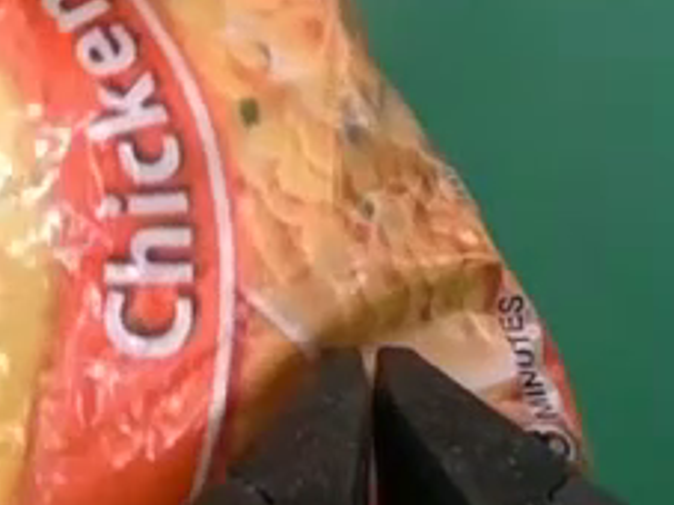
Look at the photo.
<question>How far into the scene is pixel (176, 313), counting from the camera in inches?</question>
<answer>3.7</answer>
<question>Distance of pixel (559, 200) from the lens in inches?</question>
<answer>6.0</answer>
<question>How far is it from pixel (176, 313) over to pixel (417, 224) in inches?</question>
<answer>1.2</answer>
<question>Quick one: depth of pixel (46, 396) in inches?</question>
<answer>3.5</answer>
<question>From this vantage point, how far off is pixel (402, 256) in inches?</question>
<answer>4.1</answer>
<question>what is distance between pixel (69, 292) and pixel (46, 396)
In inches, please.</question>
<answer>0.4</answer>
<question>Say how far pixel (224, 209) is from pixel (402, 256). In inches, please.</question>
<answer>0.8</answer>
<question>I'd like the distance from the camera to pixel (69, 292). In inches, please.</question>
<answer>3.6</answer>
